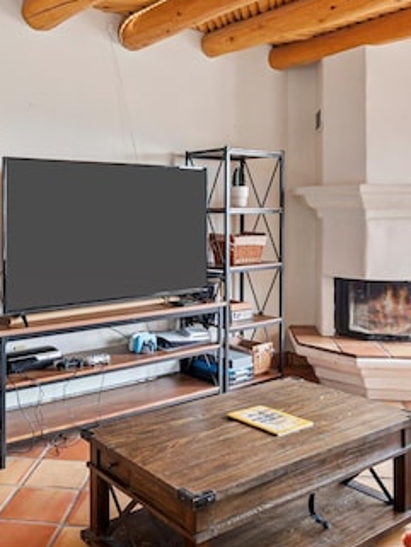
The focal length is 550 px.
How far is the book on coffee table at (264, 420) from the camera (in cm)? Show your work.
Endpoints: (226, 414), (313, 424)
Actual size ≈ 33.8 cm
Size in the image = √((313 - 226)² + (424 - 414)²) = 88 px
Distance from the camera = focal length × actual size / size in the image = 550 × 33.8 / 88 = 211.2 cm
